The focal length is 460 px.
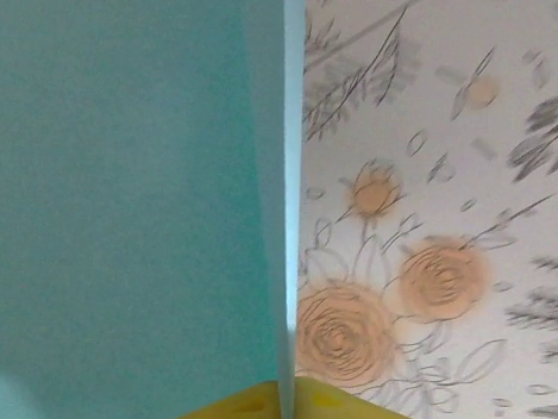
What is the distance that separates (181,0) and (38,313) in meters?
0.131

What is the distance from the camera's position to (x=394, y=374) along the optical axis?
0.543 ft

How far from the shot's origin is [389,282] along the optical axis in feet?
0.542

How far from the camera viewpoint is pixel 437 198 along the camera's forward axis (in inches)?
6.30

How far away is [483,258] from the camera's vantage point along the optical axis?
0.157m

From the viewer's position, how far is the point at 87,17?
17.8 centimetres

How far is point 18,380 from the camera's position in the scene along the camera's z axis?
182mm

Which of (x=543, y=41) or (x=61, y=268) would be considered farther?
(x=61, y=268)

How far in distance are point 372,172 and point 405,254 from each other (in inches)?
1.23

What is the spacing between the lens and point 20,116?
17.7 centimetres

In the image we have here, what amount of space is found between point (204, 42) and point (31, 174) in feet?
0.269

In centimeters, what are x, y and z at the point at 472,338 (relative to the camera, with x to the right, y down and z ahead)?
(6.7, 4.5, 15.8)

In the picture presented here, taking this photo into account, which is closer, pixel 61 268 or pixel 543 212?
pixel 543 212

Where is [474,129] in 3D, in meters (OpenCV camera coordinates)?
(0.066, -0.027, 0.156)

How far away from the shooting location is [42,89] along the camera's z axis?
0.176m

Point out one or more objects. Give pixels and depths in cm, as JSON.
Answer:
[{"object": "light blue paper", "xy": [74, 185], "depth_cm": 17.4}, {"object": "floral table", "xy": [490, 124], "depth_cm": 15.5}]

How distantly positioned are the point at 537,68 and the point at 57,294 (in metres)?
0.188
